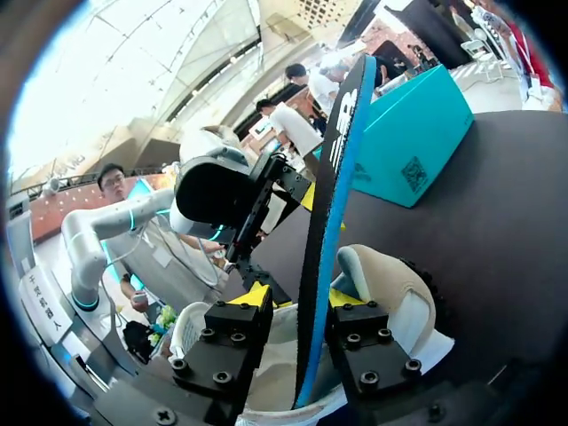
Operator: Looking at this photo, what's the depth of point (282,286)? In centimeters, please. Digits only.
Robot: 39.8
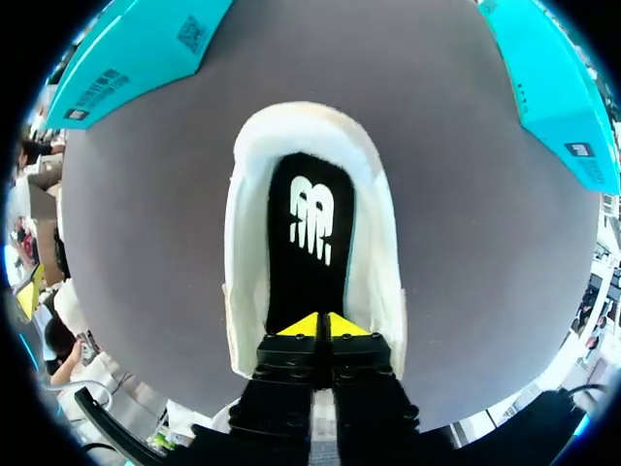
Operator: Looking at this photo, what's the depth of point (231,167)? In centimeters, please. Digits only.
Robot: 16.6
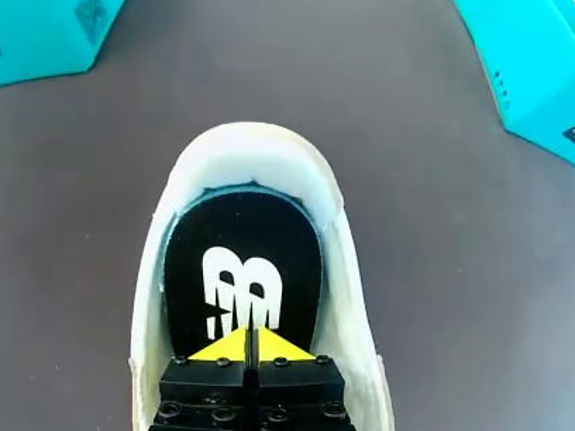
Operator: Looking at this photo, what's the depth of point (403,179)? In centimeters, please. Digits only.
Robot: 21.5
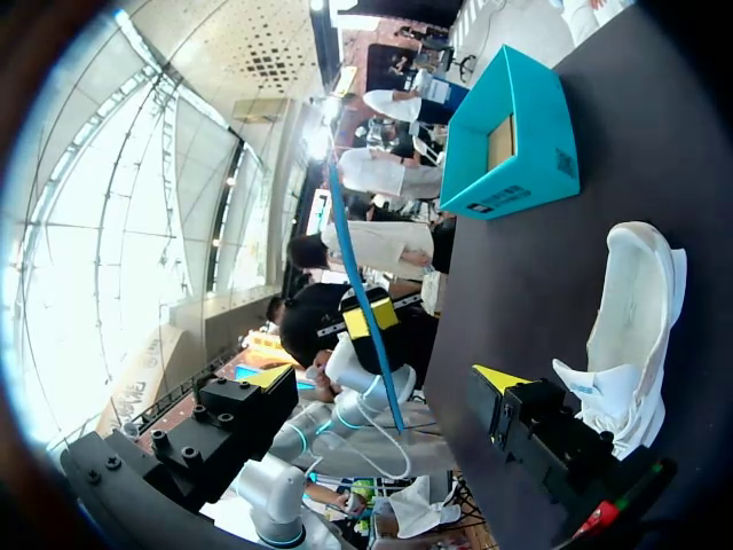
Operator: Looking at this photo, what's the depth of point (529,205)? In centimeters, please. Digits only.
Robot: 40.4
